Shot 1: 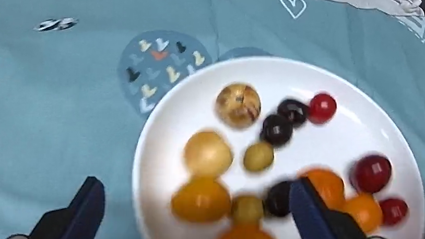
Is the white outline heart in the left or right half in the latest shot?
right
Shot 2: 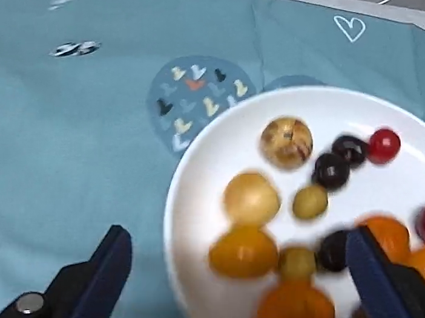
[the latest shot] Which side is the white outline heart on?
right
